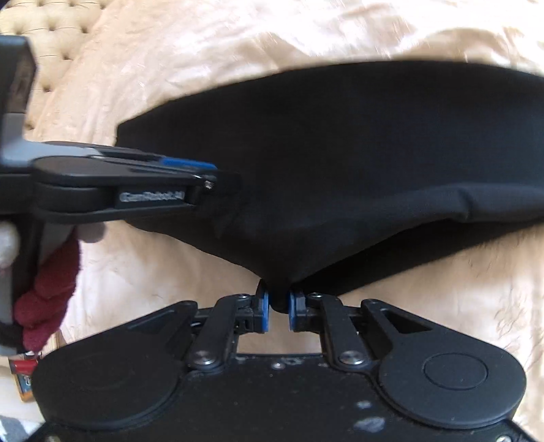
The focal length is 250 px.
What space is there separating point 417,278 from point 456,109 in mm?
103

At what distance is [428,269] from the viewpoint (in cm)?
12.2

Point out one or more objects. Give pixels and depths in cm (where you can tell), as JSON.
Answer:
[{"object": "pants", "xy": [340, 153], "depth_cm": 13.8}, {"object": "wrinkled bedspread", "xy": [237, 40], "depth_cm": 21.6}, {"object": "dark red sleeve", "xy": [44, 292]}, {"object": "tufted cream headboard", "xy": [44, 20]}]

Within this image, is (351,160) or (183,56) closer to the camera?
(351,160)

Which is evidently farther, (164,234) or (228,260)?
(164,234)

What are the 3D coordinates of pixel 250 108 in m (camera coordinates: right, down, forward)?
(-0.022, -0.087, 0.178)

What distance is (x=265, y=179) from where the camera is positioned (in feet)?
0.509

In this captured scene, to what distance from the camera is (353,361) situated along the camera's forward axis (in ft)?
0.174

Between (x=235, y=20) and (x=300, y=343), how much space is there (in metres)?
0.332

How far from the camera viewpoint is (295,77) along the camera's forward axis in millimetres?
168

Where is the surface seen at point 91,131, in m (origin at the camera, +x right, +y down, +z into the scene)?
(-0.358, -0.173, 0.361)

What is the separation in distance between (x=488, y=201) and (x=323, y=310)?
0.338ft

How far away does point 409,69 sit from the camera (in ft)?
0.431

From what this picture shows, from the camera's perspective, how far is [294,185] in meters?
0.146

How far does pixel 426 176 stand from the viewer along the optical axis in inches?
4.58

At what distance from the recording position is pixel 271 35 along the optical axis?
0.647 ft

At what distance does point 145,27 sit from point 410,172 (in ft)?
2.091

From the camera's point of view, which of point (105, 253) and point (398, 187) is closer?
point (398, 187)
